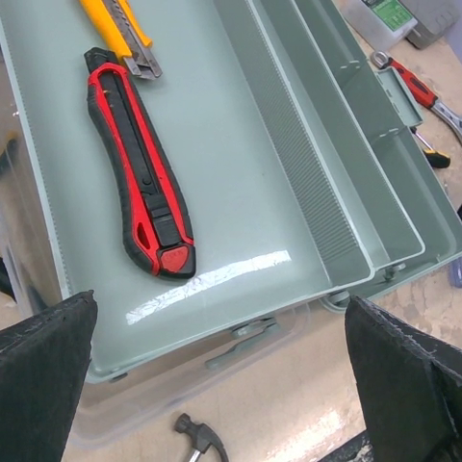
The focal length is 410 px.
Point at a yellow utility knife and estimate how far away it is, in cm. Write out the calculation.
Position in the image: (133, 38)
Edges: (106, 46), (138, 26)
Apparent size = sqrt((138 - 106)^2 + (46 - 26)^2) = 38 px
Real size ≈ 2.7 cm
Depth = focal length * real size / apparent size = 410 * 2.7 / 38 = 29.1 cm
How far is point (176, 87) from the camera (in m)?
0.292
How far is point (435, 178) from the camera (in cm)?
47.7
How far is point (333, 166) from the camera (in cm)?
40.8
